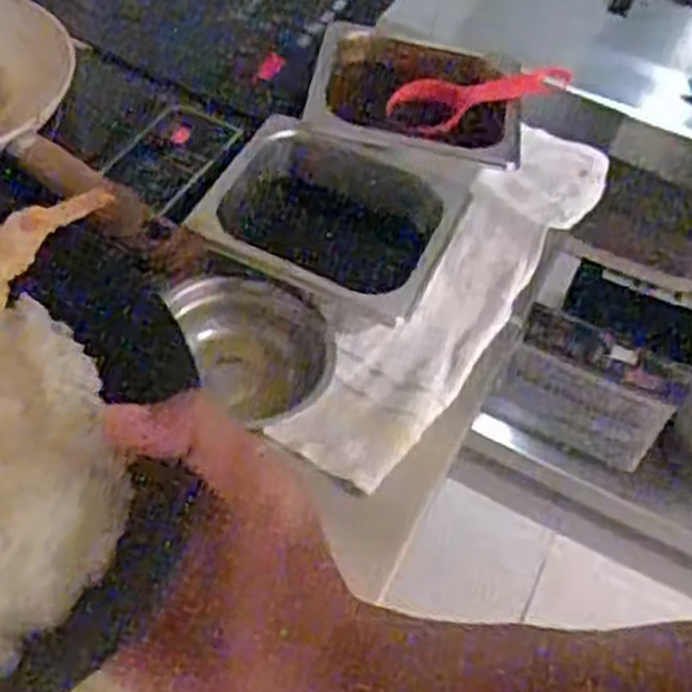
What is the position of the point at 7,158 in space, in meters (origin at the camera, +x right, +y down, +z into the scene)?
(-0.241, -0.133, 0.668)

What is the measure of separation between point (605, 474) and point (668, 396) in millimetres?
171

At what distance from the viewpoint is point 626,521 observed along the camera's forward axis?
149.4cm

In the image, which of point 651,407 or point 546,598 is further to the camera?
point 546,598

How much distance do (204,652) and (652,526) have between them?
4.153 feet

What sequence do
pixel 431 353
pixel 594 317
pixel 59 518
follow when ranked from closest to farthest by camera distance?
pixel 59 518, pixel 431 353, pixel 594 317

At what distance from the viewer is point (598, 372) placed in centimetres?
133.8

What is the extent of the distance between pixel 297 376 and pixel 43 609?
1.372ft

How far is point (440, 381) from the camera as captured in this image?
0.718 m

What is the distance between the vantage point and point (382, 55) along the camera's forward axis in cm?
86.1

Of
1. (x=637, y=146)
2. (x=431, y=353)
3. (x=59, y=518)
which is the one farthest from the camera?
(x=637, y=146)

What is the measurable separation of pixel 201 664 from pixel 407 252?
494 mm

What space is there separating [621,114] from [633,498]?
66.9 cm

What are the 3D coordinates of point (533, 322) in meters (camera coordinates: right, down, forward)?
(0.237, -0.033, 1.308)

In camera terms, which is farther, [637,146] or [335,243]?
[637,146]

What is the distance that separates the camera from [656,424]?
1381mm

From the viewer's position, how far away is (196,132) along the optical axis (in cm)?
76.9

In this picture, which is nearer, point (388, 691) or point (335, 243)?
point (388, 691)

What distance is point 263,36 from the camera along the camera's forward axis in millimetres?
898

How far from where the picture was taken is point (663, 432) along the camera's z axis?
139.0cm

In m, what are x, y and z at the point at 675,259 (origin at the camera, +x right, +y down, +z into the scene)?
(0.410, -0.112, 1.294)

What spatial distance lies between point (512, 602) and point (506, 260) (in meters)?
0.991

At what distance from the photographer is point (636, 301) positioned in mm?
1325
